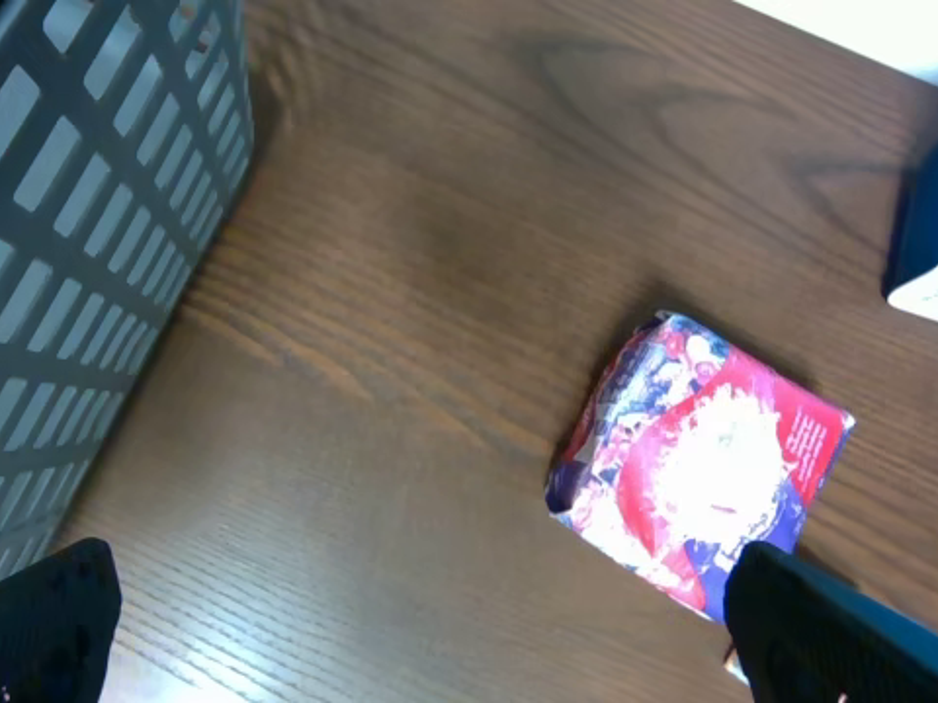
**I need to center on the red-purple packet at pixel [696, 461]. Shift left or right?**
right

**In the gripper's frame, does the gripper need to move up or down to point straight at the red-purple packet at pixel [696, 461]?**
down

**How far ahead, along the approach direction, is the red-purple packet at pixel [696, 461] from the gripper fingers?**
195 millimeters

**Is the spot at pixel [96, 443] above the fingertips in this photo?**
yes

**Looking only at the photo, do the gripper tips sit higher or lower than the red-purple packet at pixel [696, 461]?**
lower

